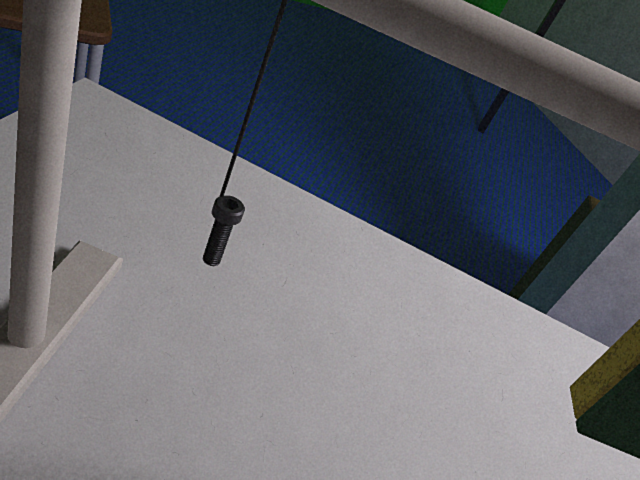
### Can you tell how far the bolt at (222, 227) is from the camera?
23.9 cm.

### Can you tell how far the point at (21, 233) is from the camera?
26.1 cm.

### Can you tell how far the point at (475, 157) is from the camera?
262.0 cm.

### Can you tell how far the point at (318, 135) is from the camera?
226.7 cm.

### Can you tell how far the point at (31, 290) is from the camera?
28.4 cm.

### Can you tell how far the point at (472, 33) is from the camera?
17.5 cm.

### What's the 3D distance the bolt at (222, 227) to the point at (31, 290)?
11.2 cm.

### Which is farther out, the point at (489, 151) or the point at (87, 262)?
The point at (489, 151).

